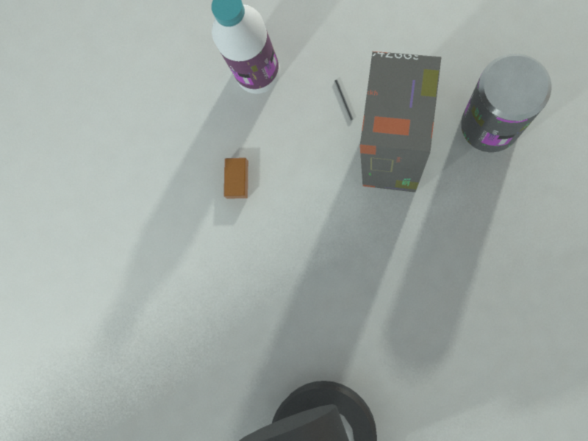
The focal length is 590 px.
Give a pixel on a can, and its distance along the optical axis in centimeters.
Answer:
(505, 101), 55.2 centimeters

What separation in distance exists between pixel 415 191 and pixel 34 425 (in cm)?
51.7

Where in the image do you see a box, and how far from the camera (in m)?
(398, 120), 0.510 m

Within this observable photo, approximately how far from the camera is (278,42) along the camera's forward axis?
0.72 metres

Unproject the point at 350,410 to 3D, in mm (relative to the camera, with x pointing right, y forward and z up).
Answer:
(59, 612, -197)

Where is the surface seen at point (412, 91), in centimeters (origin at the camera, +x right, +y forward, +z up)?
(10.3, 51.2, 11.2)

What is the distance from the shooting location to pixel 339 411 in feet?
2.01

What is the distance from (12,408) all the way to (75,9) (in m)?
0.50

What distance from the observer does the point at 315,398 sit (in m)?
0.62

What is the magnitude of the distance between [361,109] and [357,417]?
34.5cm

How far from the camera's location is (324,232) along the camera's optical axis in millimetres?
679

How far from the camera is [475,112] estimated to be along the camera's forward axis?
59.5 centimetres

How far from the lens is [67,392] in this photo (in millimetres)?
690

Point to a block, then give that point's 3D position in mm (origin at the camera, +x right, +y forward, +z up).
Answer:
(236, 178), at (-67, 684, 49)

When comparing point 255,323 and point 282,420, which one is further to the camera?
point 255,323

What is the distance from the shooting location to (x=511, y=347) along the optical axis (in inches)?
24.98

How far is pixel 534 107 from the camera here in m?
0.55

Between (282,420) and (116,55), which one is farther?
(116,55)

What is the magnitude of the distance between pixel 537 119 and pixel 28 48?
0.64 m

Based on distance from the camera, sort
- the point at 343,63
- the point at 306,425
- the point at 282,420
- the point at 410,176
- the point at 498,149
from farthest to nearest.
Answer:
the point at 343,63 > the point at 498,149 > the point at 410,176 > the point at 282,420 > the point at 306,425
